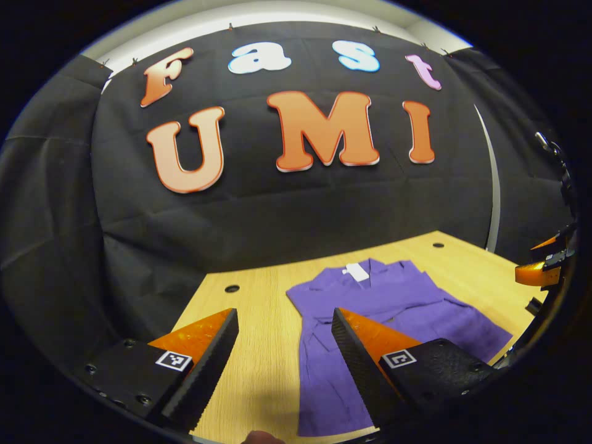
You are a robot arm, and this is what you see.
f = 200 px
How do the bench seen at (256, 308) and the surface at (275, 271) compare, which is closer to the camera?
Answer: the bench seen at (256, 308)
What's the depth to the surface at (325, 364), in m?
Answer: 0.287 m
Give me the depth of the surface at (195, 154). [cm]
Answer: 60.8 cm
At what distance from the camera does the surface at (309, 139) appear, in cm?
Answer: 61.4 cm
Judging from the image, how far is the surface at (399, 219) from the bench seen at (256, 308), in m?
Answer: 0.700 m
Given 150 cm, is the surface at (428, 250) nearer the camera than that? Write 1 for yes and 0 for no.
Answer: 1
